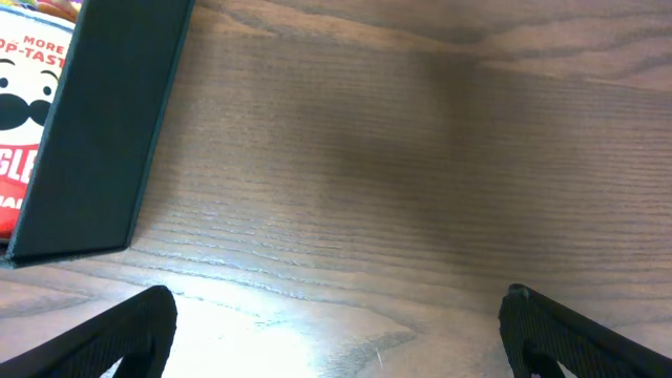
Input: For the next grasp on the box at (82, 198), shift left or shift right?
Output: Left.
Input: How deep is the box at (82, 198) relative to the fingertips, in the gripper's pointing direction?
Output: Approx. 2.6 in.
